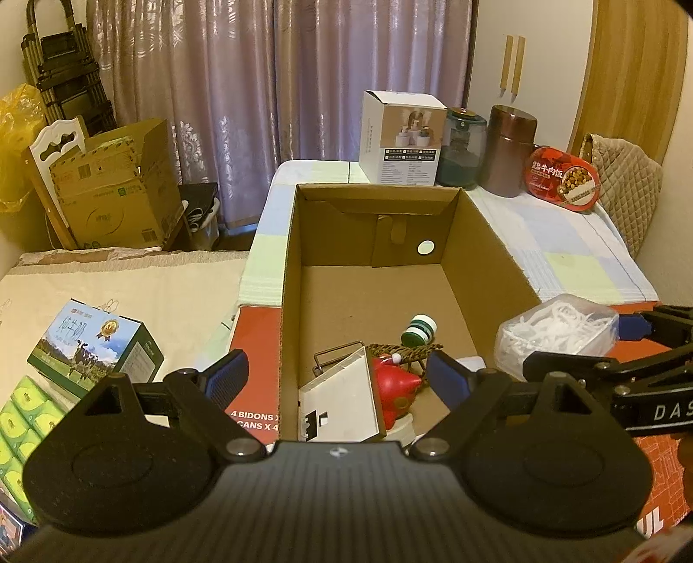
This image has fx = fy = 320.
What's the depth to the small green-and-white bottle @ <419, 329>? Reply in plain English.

Estimated at 343 millimetres.

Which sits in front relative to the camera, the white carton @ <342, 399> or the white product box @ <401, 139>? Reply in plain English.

The white carton is in front.

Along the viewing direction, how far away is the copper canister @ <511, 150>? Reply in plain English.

586 millimetres.

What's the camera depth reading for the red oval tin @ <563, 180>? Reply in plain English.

It's about 611 millimetres away.

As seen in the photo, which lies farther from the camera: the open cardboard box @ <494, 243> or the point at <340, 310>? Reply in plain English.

The point at <340, 310> is the more distant one.

